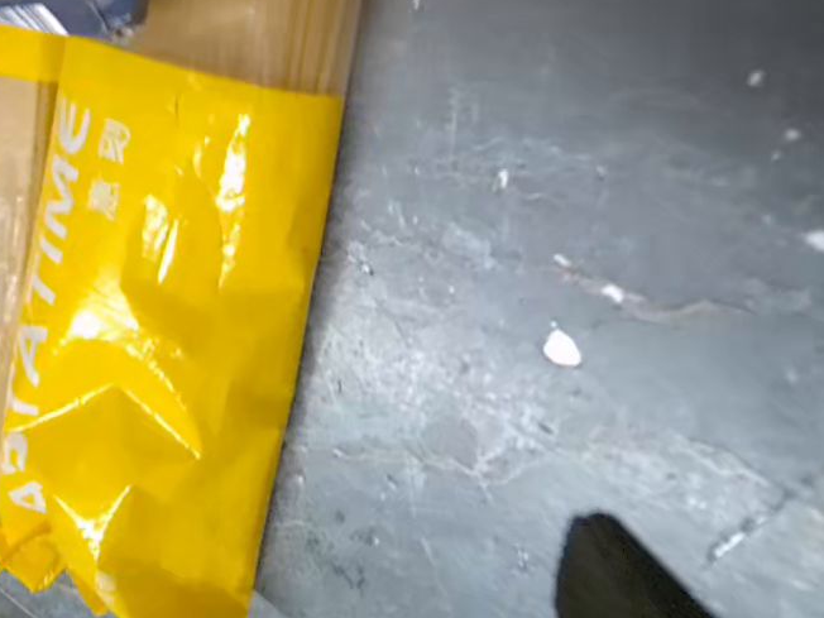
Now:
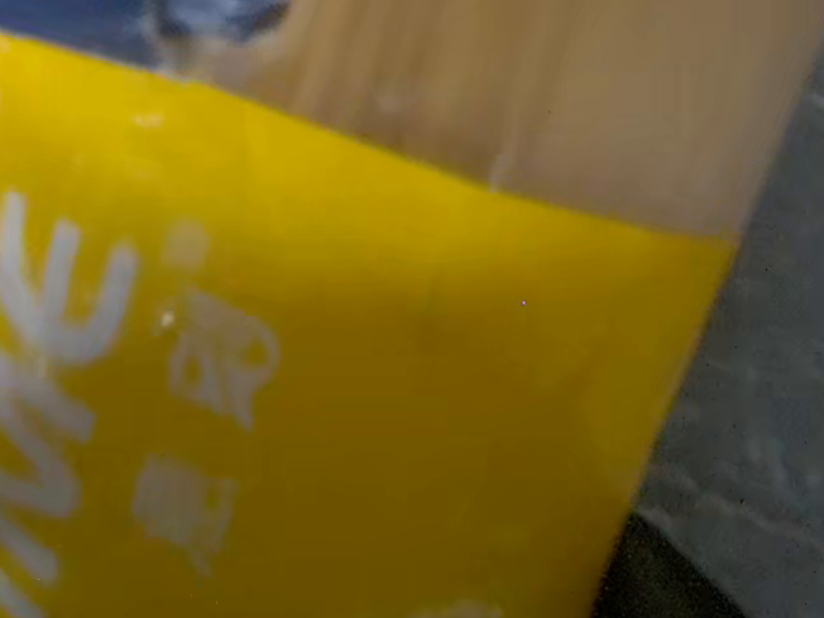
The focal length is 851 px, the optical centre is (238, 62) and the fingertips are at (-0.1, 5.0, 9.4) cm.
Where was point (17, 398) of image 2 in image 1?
[69, 164]
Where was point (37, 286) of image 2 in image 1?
[74, 123]
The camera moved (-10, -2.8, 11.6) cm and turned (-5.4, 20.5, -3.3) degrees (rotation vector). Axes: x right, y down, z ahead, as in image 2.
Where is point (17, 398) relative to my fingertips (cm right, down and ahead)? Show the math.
Match in image 1: (69, 164)
Lens distortion: small
With the camera's turn undone = (69, 164) rotated by (5.4, -20.5, 3.3) degrees = (-290, 71)
Disparity in y = 71 - 398 = -327 px
Pixels from centre = 71 - 62 = 9 px
Depth = (focal length * move down - pixels from centre * move ahead) / disparity = (851 * (-2.8) - 9 * 11.6) / (-327) = (-2382.8 - 104.4) / (-327) = -2487.2 / (-327) = 7.6 cm
Right of the camera: about -2.0 cm
Down from the camera: about 2.8 cm
Offset = (right, down, depth) - fingertips = (-2.0, 2.8, 7.6) - (-0.1, 5.0, 9.4) = (-1.9, -2.2, -1.8) cm
Would the fingertips close on that exact spot? no
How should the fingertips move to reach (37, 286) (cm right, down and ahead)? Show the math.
Match in image 1: (74, 123)
Lens distortion: small
With the camera's turn undone = (74, 123) rotated by (5.4, -20.5, 3.3) degrees = (-282, 24)
Disparity in x = -282 - 37 = -319 px
Pixels from centre = -282 - 238 = -520 px
Depth = (focal length * move right - pixels from centre * move ahead) / disparity = (851 * (-10) - (-520) * 11.6) / (-319) = (-8510 - (-6032)) / (-319) = -2478 / (-319) = 7.8 cm
Right of the camera: about -1.8 cm
Down from the camera: about 1.9 cm
Offset = (right, down, depth) - fingertips = (-1.8, 1.9, 7.8) - (-0.1, 5.0, 9.4) = (-1.7, -3.1, -1.6) cm
Would the fingertips close on that exact spot? no
